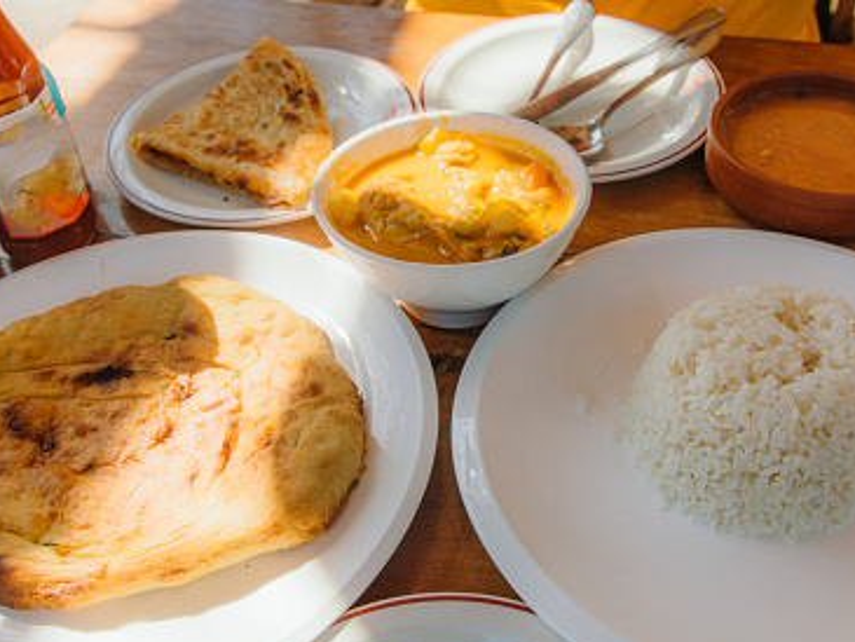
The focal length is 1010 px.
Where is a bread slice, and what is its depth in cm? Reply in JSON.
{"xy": [249, 130], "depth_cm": 59.8}
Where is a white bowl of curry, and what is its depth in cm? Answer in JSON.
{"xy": [453, 209], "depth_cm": 49.0}
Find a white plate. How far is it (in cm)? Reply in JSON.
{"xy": [186, 87], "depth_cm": 64.1}
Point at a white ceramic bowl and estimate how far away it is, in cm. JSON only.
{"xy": [453, 279], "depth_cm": 44.3}
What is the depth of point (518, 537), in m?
0.390
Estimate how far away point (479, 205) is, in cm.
48.8
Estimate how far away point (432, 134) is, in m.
0.517
